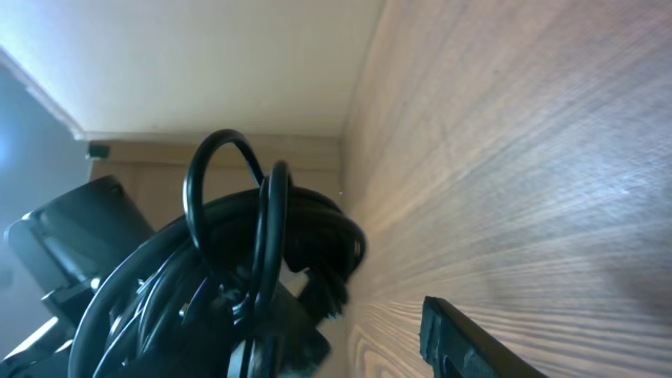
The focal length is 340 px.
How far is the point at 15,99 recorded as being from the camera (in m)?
1.035

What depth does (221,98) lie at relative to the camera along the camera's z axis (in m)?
0.861

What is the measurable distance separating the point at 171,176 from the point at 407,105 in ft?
2.587

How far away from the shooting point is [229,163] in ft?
3.355

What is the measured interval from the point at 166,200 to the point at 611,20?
103.6 cm

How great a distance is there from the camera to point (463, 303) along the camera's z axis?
325mm

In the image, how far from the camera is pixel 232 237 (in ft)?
0.390

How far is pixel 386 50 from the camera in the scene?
0.589 meters

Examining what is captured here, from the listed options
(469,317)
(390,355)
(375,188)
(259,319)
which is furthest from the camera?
(375,188)

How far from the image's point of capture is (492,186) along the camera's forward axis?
282 millimetres

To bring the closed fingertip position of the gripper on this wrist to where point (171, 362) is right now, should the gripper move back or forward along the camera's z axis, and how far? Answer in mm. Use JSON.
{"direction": "back", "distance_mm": 34}

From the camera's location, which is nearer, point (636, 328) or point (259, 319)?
point (259, 319)

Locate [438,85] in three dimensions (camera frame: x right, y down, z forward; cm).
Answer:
(12.0, -11.7, 38.7)

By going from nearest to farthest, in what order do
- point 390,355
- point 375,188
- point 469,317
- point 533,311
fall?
point 533,311 → point 469,317 → point 390,355 → point 375,188

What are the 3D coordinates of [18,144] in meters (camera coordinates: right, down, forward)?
(-0.937, -0.131, 1.006)

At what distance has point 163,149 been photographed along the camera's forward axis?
1.024m

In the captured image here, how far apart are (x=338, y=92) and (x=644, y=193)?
73.7 cm

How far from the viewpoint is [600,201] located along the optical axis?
18.6cm

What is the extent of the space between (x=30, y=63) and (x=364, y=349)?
0.959m

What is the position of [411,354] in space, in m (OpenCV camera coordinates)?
(0.106, 0.224, 0.456)

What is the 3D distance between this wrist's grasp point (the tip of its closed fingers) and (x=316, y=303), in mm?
44

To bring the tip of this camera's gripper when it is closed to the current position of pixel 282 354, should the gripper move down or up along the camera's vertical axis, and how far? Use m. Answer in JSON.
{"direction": "down", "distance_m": 0.023}

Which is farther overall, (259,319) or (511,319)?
(511,319)

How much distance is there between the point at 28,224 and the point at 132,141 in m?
0.925

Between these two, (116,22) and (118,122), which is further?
(118,122)

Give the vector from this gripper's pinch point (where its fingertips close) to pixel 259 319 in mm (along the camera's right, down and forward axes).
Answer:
(-25, 10, 21)

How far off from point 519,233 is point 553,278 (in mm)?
41
